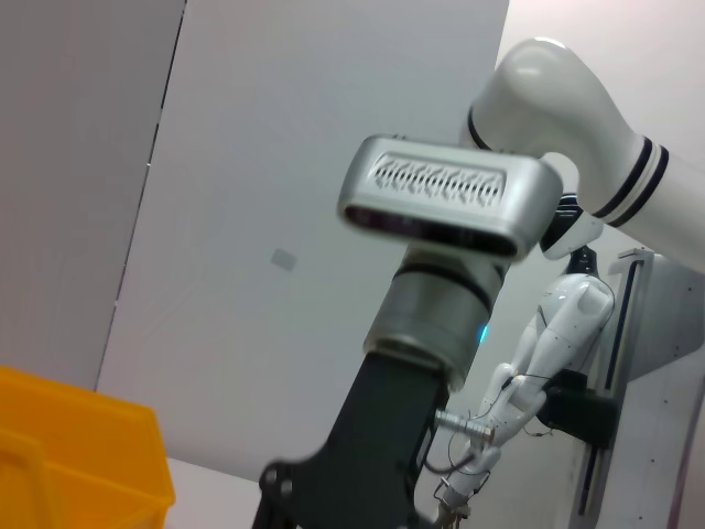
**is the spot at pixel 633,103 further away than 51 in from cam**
yes

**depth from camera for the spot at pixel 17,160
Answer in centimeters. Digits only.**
62

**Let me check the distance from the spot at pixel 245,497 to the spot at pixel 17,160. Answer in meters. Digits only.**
0.41

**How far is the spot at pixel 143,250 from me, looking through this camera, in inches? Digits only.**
34

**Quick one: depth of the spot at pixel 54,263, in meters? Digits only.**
0.72

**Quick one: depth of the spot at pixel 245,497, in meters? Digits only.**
0.73

